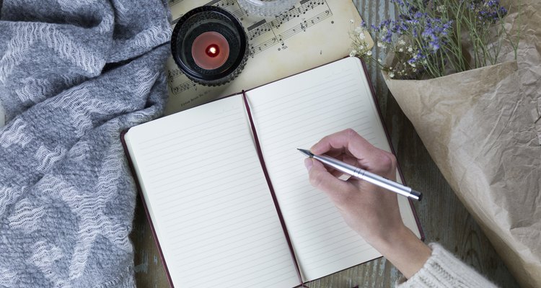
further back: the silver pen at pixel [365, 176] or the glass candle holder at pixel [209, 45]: The glass candle holder
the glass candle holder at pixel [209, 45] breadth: 8.3cm
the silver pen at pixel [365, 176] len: 12.9cm
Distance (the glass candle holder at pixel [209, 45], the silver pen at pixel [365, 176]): 23.5cm
